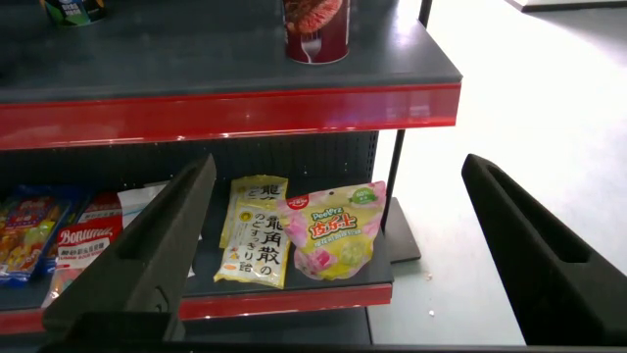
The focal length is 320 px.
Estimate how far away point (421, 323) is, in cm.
111.5
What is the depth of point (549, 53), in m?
2.406
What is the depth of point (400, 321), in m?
1.121
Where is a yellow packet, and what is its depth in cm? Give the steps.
Position in the image: (258, 249)
Edges: (229, 239), (288, 246)
Apparent size = √((288 - 229)² + (246 - 239)²) = 59 px
Real size ≈ 11.9 cm
Distance = focal length × real size / apparent size = 320 × 11.9 / 59 = 64.5 cm
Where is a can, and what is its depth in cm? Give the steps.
Position in the image: (316, 19)
Edges: (285, 32), (348, 32)
Apparent size = 348 - 285 = 63 px
Real size ≈ 6.1 cm
Distance = focal length × real size / apparent size = 320 × 6.1 / 63 = 31.0 cm
